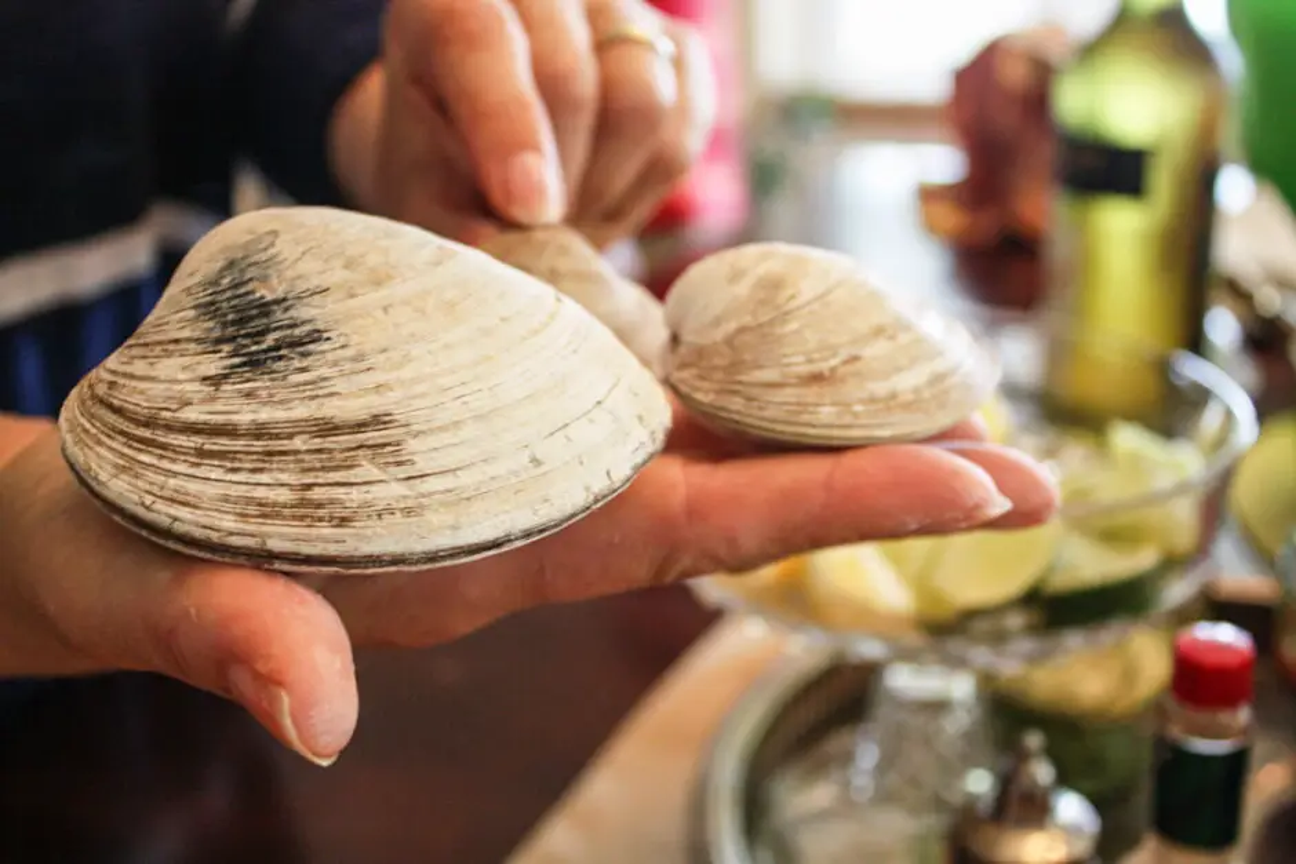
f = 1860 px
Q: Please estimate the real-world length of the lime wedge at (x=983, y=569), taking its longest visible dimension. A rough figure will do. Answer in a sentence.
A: Taking its longest dimension, the lime wedge at (x=983, y=569) measures about 5 cm.
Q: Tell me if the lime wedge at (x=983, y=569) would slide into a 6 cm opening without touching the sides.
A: yes
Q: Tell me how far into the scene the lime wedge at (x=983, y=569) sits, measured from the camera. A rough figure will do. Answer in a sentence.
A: From the lens, the lime wedge at (x=983, y=569) is about 56 cm away.
